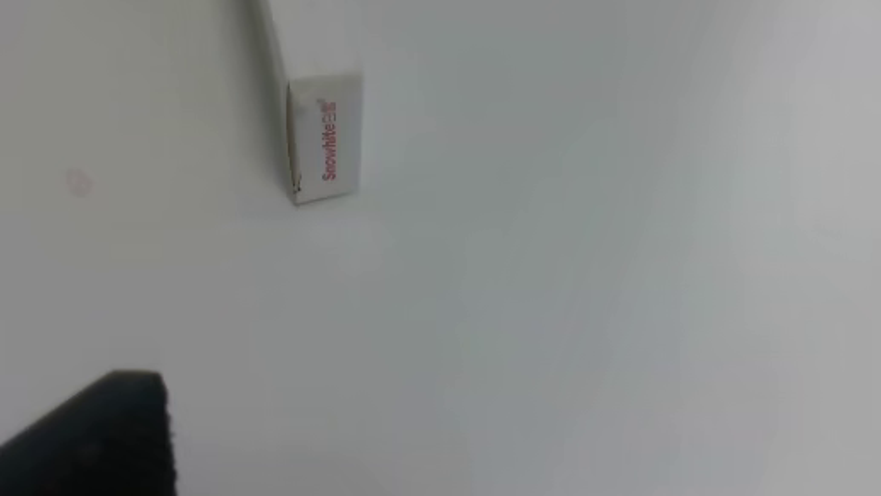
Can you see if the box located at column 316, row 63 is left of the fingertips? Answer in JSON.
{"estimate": true}
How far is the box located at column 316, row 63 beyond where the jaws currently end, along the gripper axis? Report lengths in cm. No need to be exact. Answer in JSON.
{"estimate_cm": 28}
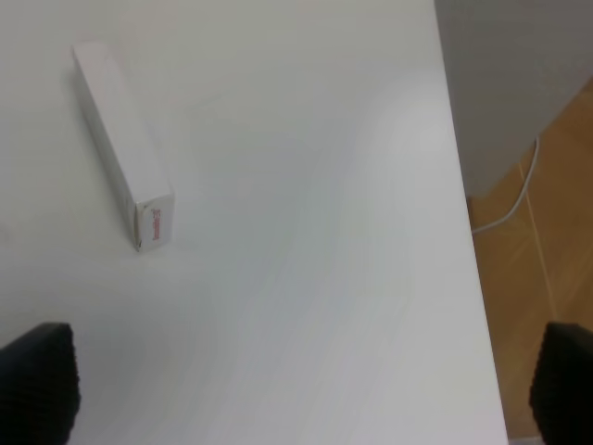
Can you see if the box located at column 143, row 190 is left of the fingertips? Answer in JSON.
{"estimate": true}
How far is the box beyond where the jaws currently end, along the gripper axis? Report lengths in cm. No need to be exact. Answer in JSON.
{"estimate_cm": 27}
